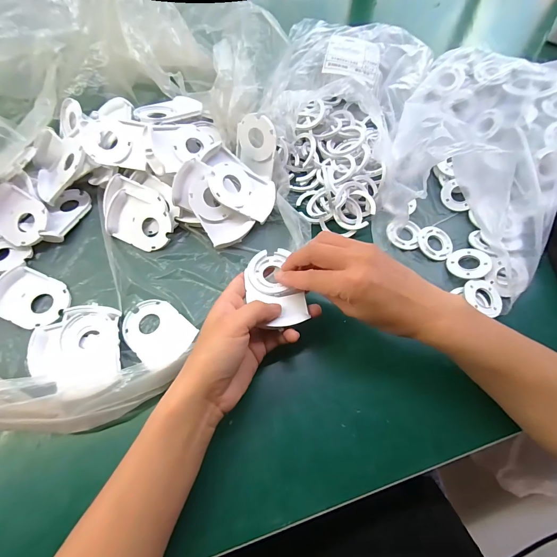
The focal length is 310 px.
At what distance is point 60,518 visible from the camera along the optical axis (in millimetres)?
258

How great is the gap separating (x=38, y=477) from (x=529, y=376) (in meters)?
0.424

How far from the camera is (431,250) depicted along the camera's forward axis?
0.371 metres

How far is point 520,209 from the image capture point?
0.376 metres

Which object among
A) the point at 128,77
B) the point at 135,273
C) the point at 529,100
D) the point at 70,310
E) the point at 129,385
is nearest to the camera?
the point at 129,385

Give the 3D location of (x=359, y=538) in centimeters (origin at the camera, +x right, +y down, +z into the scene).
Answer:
(10.3, 33.1, 39.4)

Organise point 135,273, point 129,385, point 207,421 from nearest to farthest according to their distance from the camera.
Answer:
1. point 207,421
2. point 129,385
3. point 135,273

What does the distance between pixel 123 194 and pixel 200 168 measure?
103 mm

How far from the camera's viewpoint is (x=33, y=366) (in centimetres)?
29.5

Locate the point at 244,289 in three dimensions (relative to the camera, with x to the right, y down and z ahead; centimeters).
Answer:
(-3.3, 1.1, 30.1)

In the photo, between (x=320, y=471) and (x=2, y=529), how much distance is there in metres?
0.266

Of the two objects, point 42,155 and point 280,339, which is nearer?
point 280,339

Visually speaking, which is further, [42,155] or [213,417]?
[42,155]

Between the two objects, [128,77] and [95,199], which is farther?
[128,77]

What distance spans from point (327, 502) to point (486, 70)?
577 mm

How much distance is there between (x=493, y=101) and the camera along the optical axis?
0.434m

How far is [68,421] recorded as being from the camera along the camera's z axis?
0.271 metres

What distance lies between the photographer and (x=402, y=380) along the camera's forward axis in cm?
33.4

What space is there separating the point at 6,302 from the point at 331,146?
43.0cm

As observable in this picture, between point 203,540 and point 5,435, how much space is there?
205 mm

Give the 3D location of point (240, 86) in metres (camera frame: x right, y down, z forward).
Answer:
(-0.048, -0.242, 0.390)

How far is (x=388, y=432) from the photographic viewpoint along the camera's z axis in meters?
0.289

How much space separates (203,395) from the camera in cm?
23.3
